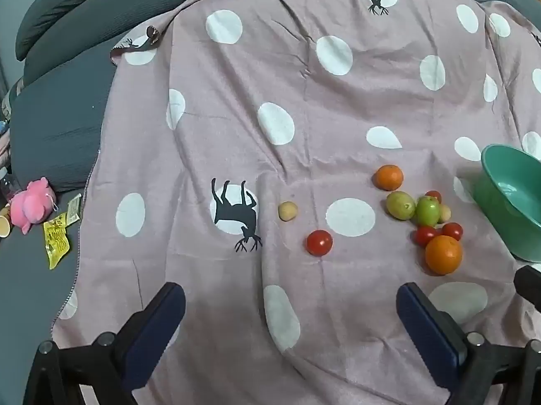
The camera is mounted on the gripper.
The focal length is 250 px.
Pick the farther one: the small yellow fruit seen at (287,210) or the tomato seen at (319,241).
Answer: The small yellow fruit
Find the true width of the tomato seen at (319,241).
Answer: 0.03 meters
